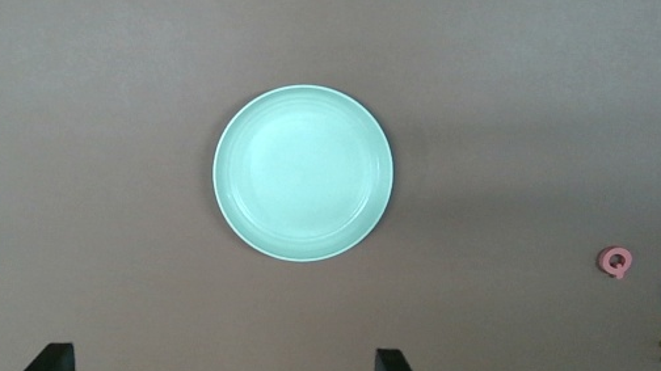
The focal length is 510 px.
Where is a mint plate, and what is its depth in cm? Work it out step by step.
Location: (302, 175)
Edges: (213, 173), (394, 173)
Span in pixels = 394 − 213 = 181 px
Actual span ≈ 20.2 cm
Depth = focal length × actual span ÷ span in pixels = 510 × 20.2 ÷ 181 = 56.9 cm
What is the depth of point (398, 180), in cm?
58.9
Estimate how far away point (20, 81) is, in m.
0.588
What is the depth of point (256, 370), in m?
0.639
